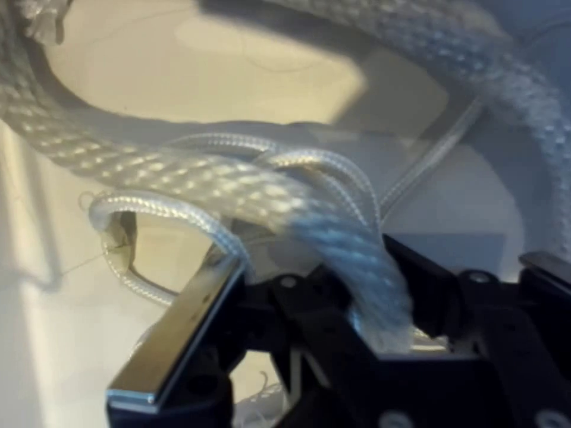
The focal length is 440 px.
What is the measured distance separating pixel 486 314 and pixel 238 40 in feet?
0.39

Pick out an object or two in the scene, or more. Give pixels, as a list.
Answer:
- thick white braided rope [198, 181]

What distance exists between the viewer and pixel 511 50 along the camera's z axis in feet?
0.45

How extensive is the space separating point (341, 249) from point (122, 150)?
79mm

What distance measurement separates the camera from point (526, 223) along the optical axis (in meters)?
0.17

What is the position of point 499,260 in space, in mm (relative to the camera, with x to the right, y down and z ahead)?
(89, 19, 180)

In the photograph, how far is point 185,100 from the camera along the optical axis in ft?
0.54

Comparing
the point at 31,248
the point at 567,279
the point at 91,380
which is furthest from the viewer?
the point at 91,380

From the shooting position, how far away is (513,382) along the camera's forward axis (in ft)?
0.25

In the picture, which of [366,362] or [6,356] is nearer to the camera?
[366,362]

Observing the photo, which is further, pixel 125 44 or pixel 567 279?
pixel 125 44

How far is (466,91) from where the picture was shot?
157mm

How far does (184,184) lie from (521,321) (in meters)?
0.10

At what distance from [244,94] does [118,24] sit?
0.165 ft

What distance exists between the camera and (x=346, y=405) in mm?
73

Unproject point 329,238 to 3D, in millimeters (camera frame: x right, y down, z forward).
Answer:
(14, 7, 134)

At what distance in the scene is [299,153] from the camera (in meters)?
0.15

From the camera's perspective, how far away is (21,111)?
0.492 ft
